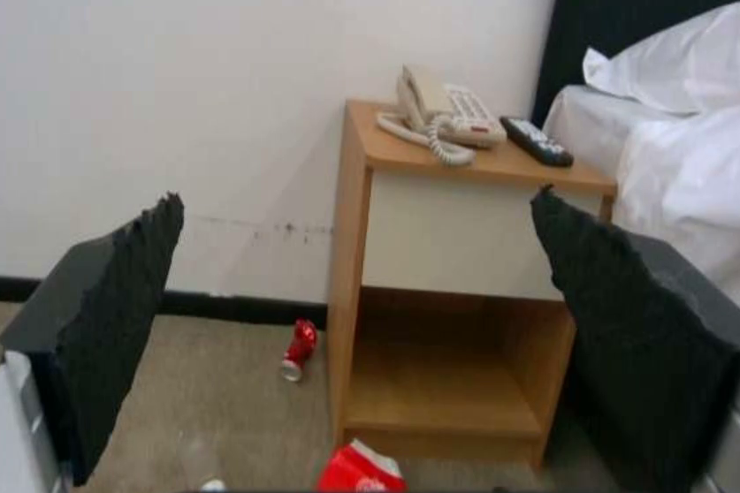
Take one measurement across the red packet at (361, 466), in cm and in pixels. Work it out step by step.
Real size ≈ 12.5 cm
Edge pixels: (327, 466), (397, 466)
Size in the image = 397 - 327 = 70 px
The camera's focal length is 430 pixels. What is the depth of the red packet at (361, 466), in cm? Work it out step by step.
Distance = focal length · real size / size in the image = 430 · 12.5 / 70 = 76.8 cm
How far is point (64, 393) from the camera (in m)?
0.070
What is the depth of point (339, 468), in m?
0.767
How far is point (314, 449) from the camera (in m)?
0.841
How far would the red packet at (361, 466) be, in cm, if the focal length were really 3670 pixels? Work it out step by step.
Distance = focal length · real size / size in the image = 3670 · 12.5 / 70 = 655.4 cm
